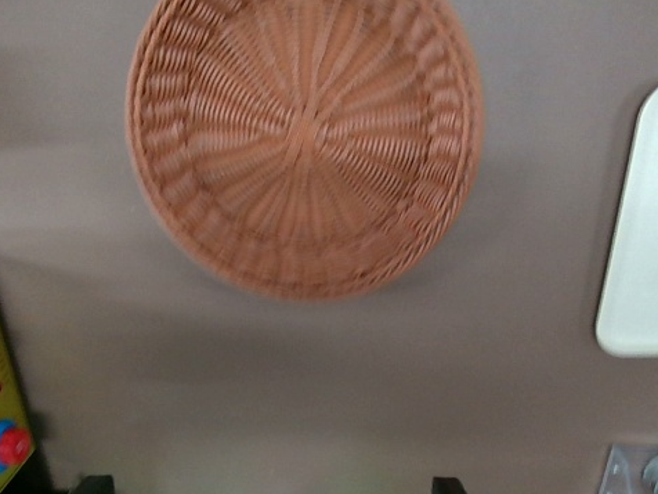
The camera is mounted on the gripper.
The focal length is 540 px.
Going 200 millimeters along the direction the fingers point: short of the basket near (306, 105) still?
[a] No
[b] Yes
b
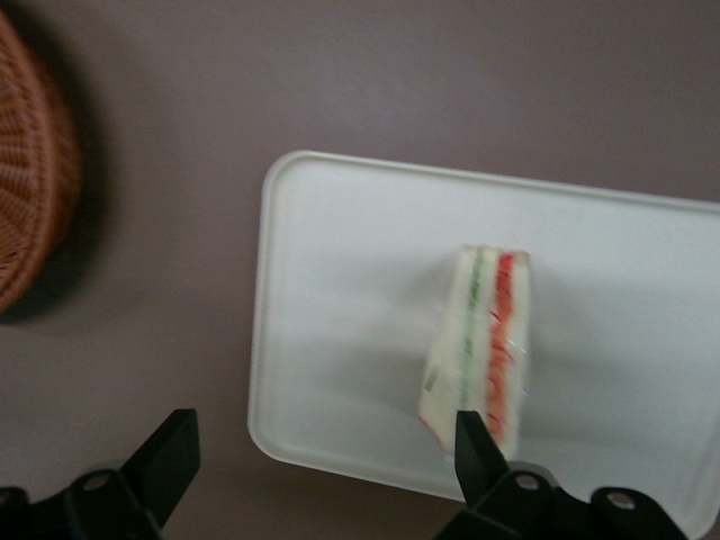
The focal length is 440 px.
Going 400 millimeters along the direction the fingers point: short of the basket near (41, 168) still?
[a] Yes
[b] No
b
